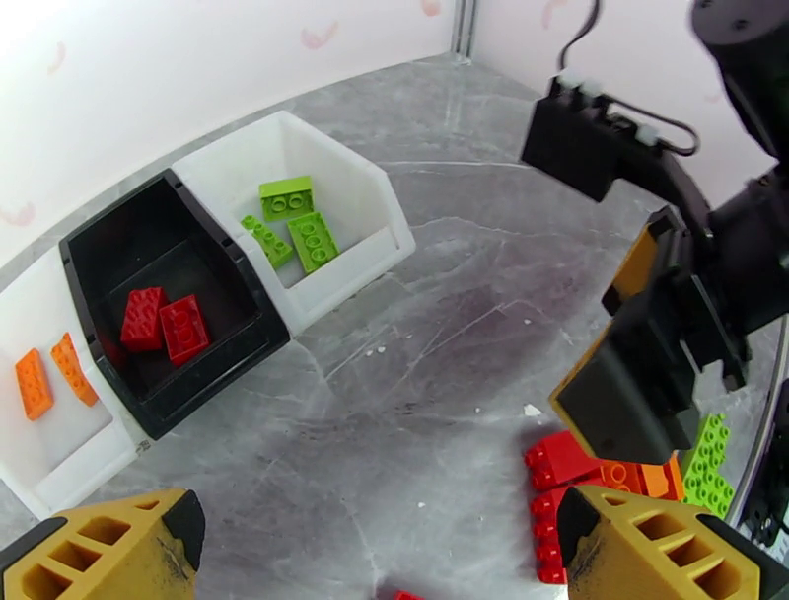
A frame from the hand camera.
### If the green brick seen at (314, 240) is struck on the side facing toward the red block seen at (181, 320), which way does it get knocked from the camera's view, left or right? Answer in JSON.
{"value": "right"}

### If this photo were rotated 90 degrees counterclockwise, would the green brick seen at (314, 240) be below or above the red block seen at (181, 320)? Answer in JSON.
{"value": "above"}

### Is the strip of image to the left of the orange lego seen at (64, 354) wider than the strip to its right? Answer in JSON.
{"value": "no"}

